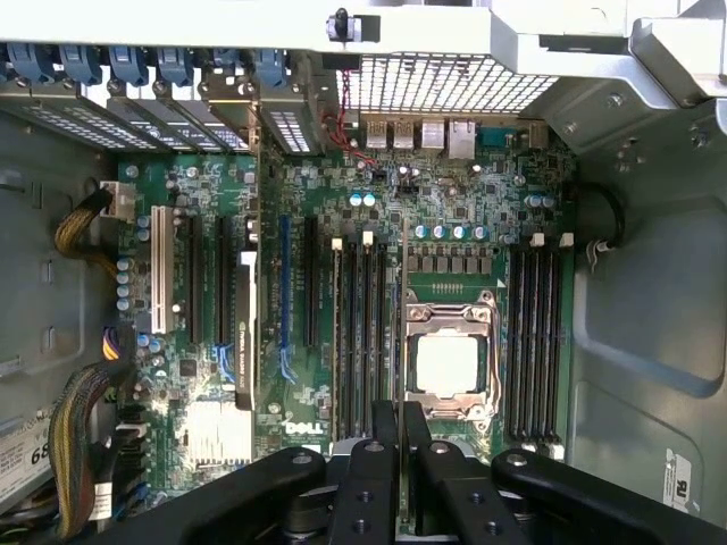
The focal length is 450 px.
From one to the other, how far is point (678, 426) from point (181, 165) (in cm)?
33.1

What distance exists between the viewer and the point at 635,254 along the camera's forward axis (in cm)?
25.4

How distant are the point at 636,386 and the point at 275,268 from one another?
0.22 meters

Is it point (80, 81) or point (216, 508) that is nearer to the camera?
point (216, 508)

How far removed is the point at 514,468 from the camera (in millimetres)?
98

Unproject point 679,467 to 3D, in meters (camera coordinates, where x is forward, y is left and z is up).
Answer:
(0.212, -0.152, -0.091)

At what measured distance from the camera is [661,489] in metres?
0.22

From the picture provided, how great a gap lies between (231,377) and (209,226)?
0.11m

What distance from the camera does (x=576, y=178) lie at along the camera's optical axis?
1.034 ft

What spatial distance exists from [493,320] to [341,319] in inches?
4.21

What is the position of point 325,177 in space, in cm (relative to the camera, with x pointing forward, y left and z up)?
(31.2, 2.6, 7.0)

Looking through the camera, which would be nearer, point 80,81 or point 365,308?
point 80,81

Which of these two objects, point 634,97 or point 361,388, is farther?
point 361,388

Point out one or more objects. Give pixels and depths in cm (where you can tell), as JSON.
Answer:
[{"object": "CPU socket", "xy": [446, 363], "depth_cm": 31.2}, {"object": "ram", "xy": [403, 308]}]

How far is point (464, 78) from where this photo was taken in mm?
218

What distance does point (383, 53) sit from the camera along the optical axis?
0.538 feet

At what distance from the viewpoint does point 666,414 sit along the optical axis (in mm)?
222

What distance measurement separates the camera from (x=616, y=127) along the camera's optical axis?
0.708 ft
